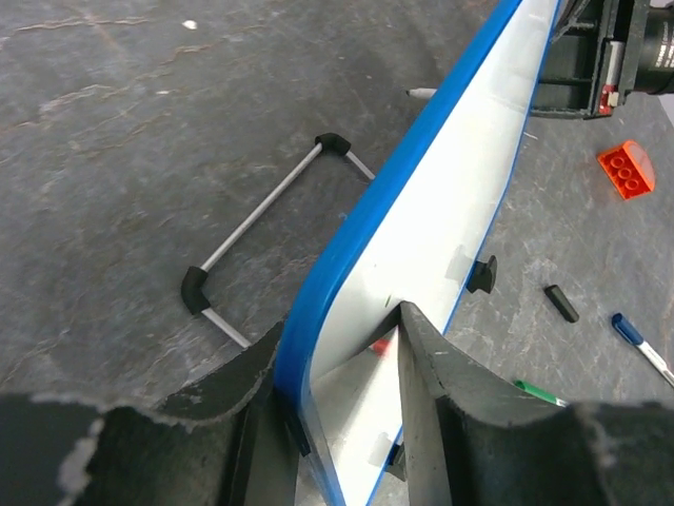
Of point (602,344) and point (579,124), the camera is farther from point (579,124).
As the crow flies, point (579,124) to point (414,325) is 49.8 cm.
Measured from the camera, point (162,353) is 23.9 cm away.
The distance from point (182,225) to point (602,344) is 39.7 cm.
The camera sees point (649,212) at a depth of 54.3 cm.
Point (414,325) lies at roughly 11.7 cm from the camera.
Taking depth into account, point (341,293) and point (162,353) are 17.6 cm apart.
